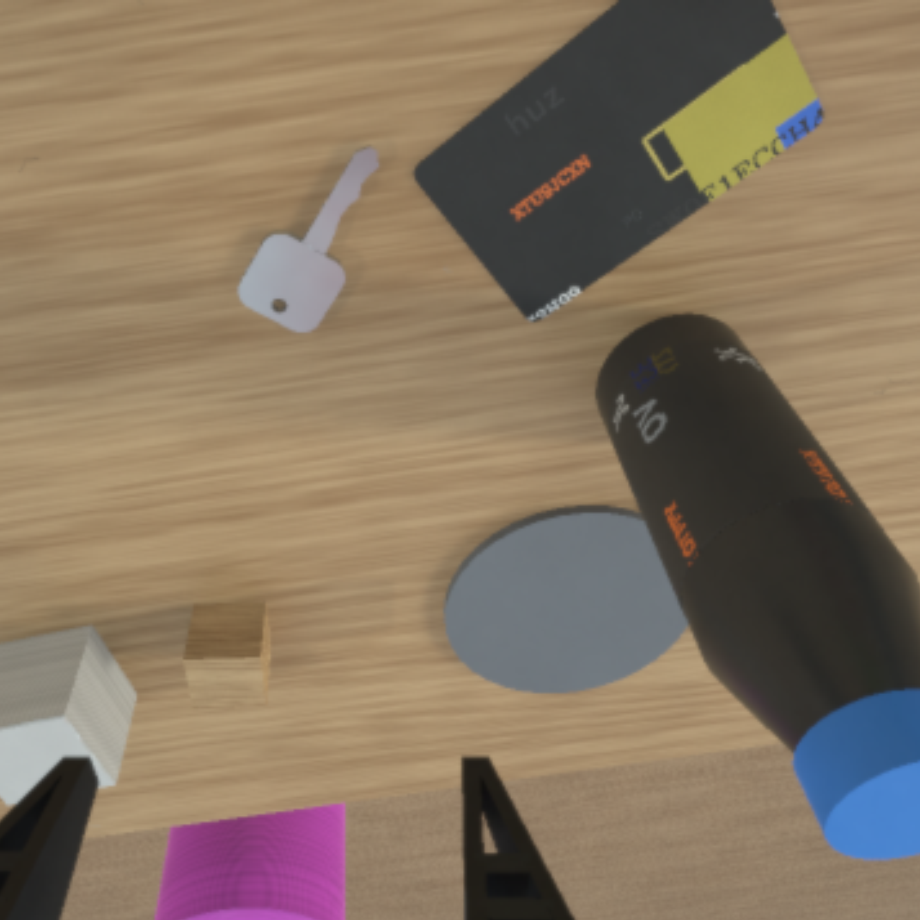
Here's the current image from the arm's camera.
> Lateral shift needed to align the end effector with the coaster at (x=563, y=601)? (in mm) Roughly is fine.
right 64
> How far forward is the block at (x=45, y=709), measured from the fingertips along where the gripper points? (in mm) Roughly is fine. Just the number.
105
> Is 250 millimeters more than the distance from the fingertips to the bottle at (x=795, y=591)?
Yes
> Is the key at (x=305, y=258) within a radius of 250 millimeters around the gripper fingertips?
Yes
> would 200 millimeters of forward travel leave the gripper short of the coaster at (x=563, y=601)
No
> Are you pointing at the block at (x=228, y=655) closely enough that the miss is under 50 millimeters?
No
